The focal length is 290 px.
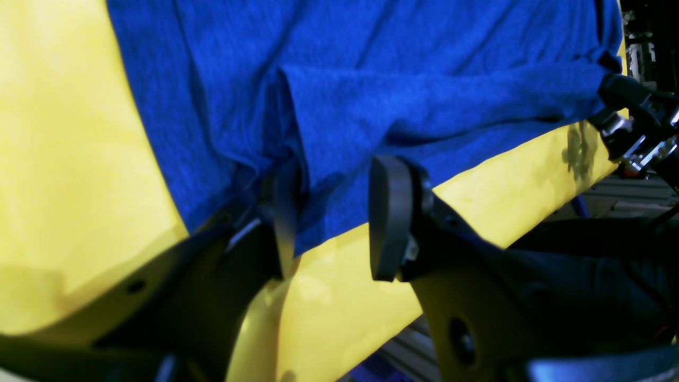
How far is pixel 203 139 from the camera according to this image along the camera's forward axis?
0.119m

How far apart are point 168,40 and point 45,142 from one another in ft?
0.178

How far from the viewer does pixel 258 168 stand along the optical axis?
0.129m

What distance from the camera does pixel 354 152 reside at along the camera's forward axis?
0.468 feet

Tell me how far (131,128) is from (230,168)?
0.038m

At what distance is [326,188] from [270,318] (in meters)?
0.072

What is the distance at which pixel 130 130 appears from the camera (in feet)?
0.346

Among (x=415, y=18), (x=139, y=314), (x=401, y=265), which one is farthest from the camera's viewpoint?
(x=415, y=18)

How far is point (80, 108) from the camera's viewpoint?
3.82 inches

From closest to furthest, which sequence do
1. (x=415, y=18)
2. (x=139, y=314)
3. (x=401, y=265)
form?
(x=139, y=314), (x=401, y=265), (x=415, y=18)

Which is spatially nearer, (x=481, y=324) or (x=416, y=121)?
(x=481, y=324)

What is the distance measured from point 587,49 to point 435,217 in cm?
44.2

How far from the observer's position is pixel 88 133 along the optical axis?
0.099 metres

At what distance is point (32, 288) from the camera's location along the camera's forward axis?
0.311 feet

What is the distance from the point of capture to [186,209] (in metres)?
0.118

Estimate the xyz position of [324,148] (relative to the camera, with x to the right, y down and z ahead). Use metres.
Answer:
(-0.010, -0.020, 0.131)

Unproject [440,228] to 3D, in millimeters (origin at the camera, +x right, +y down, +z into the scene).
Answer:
(26, 9, 78)

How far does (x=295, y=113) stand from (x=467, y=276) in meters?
0.093

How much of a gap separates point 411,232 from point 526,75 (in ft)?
0.813

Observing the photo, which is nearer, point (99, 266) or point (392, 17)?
point (99, 266)

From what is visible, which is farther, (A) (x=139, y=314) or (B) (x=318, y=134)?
(B) (x=318, y=134)

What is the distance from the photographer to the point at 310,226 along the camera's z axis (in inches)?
5.62

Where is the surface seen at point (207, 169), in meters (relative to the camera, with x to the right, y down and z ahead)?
(-0.058, -0.010, 0.121)
